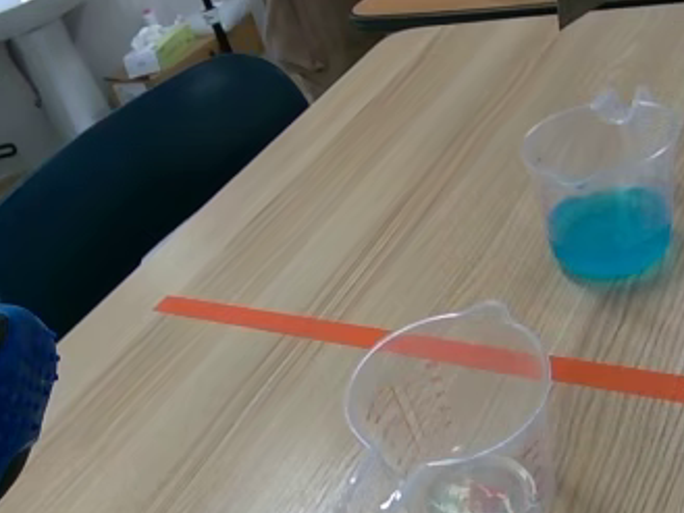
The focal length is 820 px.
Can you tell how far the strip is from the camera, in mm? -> 451 mm
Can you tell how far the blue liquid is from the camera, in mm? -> 493 mm
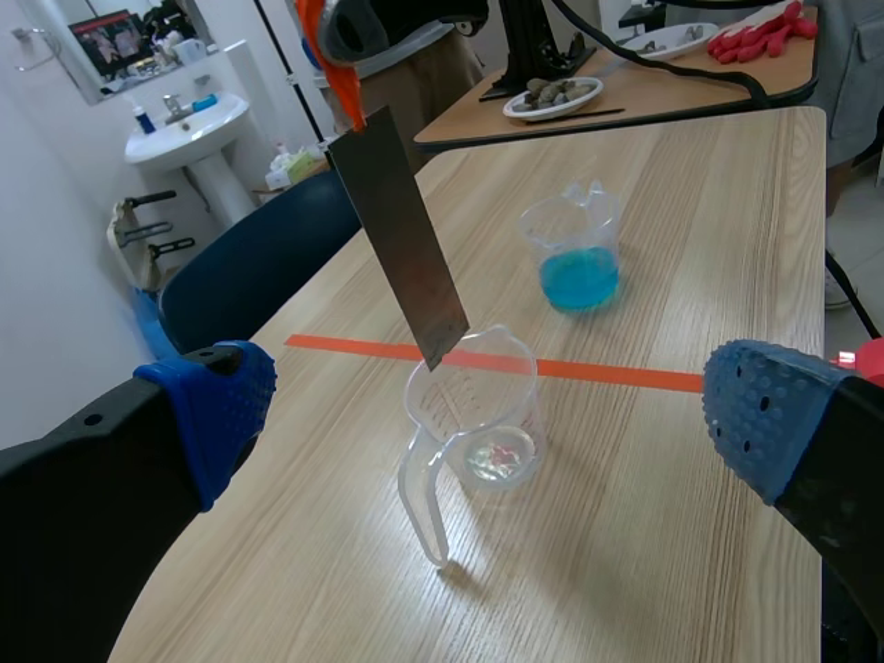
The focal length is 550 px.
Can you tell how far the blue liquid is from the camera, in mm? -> 506 mm
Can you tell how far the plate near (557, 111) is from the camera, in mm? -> 923 mm
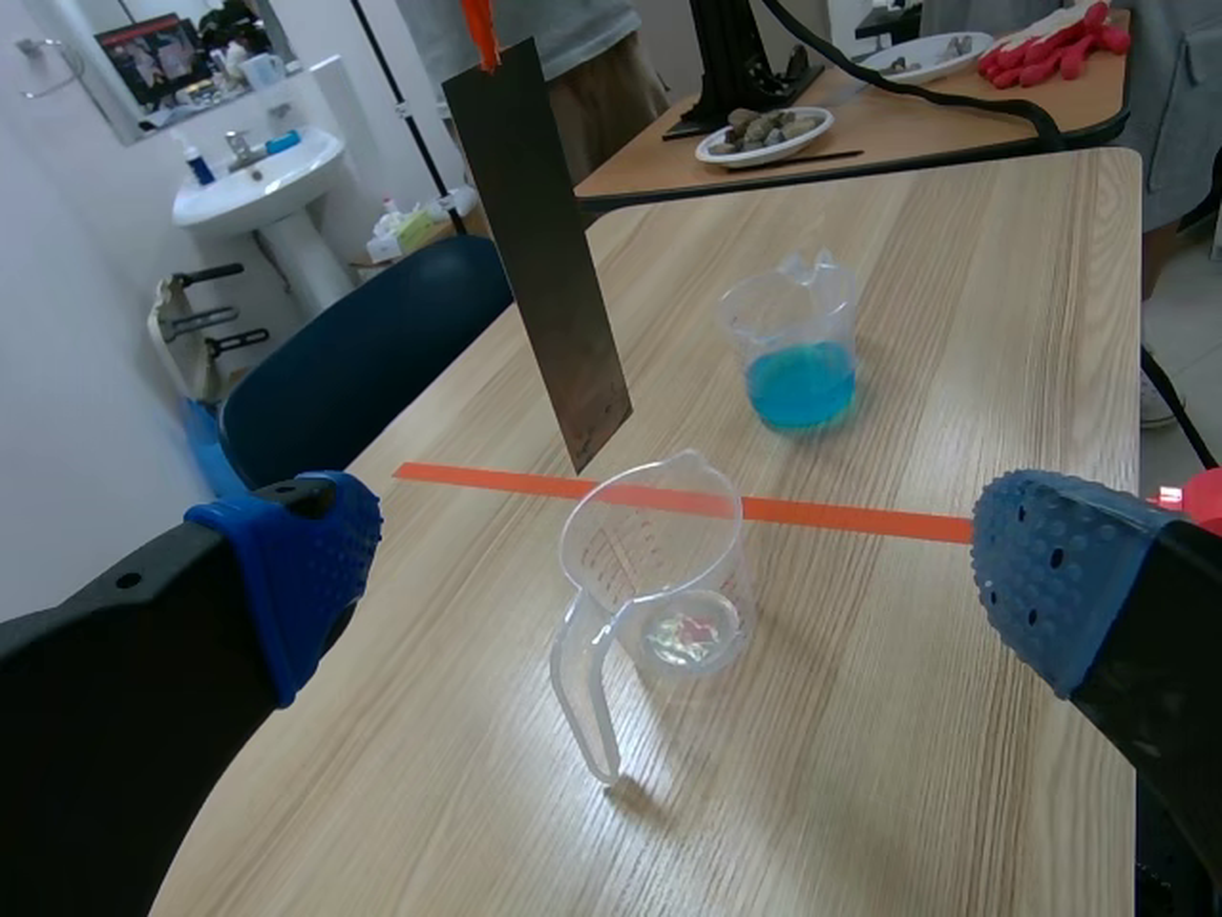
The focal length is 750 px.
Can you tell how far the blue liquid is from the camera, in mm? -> 505 mm
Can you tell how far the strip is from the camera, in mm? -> 427 mm
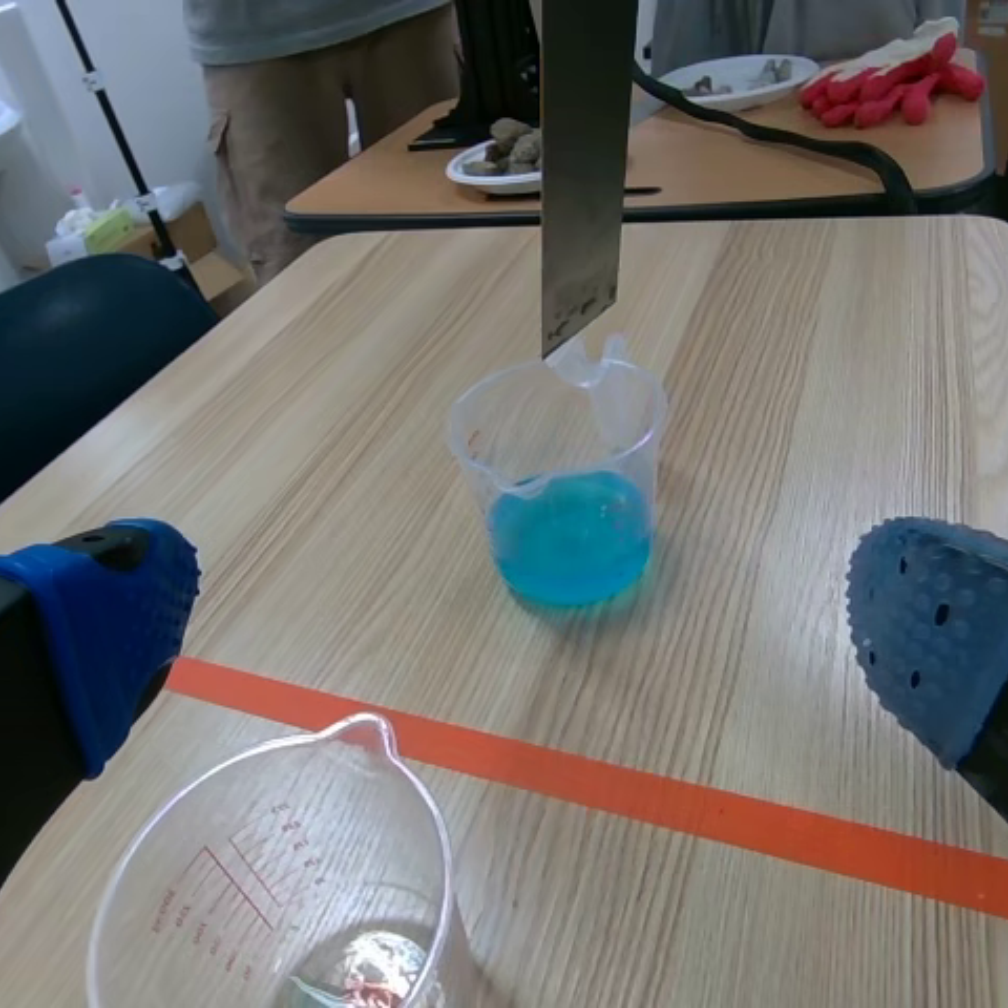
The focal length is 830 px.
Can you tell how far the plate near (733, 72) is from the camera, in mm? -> 963 mm
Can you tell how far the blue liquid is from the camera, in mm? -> 349 mm
